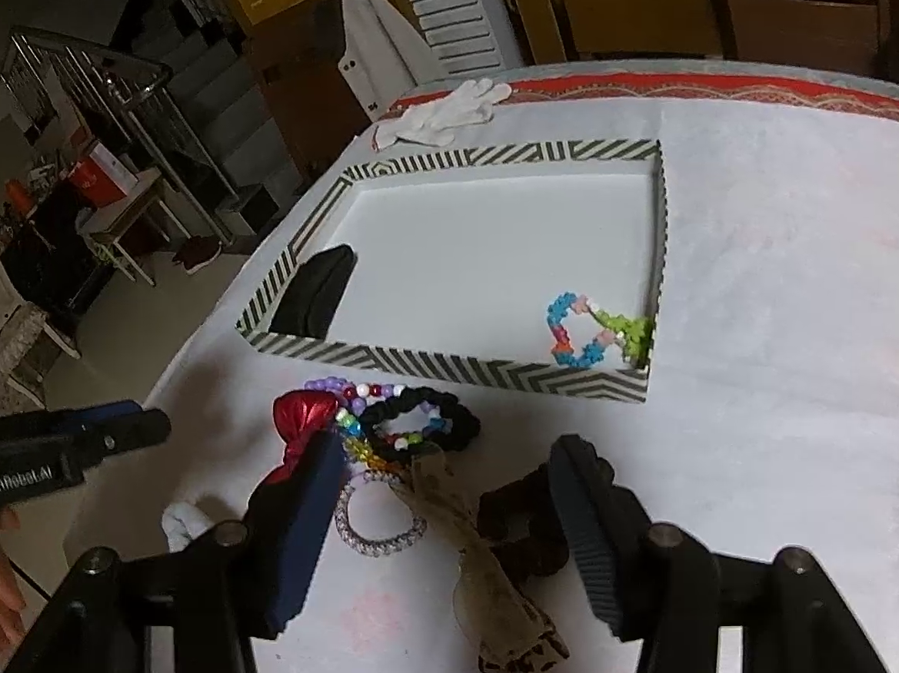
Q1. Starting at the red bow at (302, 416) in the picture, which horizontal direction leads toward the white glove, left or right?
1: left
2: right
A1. 2

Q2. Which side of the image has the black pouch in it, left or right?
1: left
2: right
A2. 1

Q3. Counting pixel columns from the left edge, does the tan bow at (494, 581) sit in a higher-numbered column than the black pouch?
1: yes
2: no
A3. 1

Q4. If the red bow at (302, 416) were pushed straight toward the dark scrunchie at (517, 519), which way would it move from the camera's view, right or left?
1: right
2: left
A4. 1

